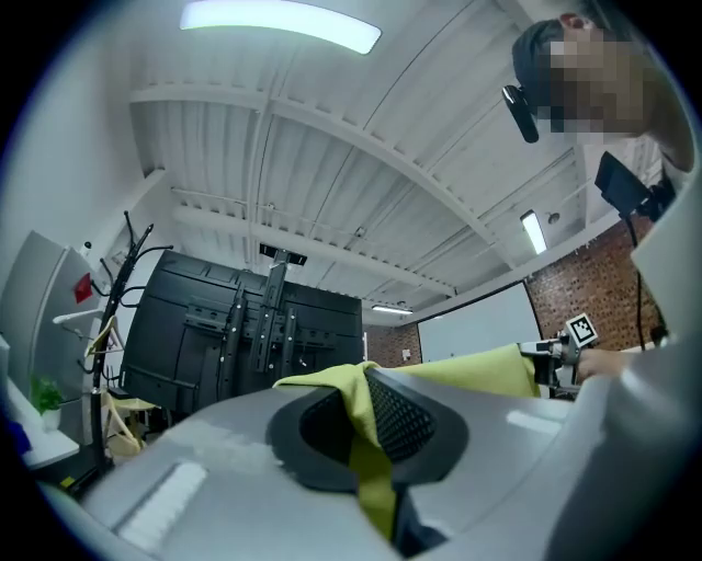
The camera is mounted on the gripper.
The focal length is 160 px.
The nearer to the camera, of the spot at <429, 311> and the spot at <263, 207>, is the spot at <263, 207>.
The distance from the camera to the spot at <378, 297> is 4.02 metres.
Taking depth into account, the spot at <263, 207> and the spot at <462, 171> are 2.26 metres apart.
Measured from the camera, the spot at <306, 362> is 0.73 metres away.
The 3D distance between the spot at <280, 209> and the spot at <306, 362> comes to 1.83 metres.
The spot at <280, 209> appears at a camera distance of 1.85 metres.
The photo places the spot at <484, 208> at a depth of 1.72 metres.
